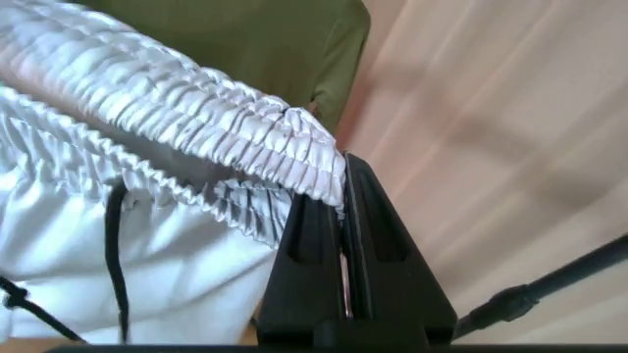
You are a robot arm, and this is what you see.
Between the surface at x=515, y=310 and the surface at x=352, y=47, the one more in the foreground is the surface at x=515, y=310.
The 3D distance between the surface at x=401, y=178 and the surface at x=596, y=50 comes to 38.0 cm.
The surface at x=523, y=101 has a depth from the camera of 49.9 cm.
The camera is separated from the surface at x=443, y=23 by 46.5 cm.
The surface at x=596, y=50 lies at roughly 41.9 cm from the camera.
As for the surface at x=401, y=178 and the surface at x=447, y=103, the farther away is the surface at x=401, y=178.
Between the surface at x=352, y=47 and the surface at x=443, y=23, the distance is 13.7 cm.
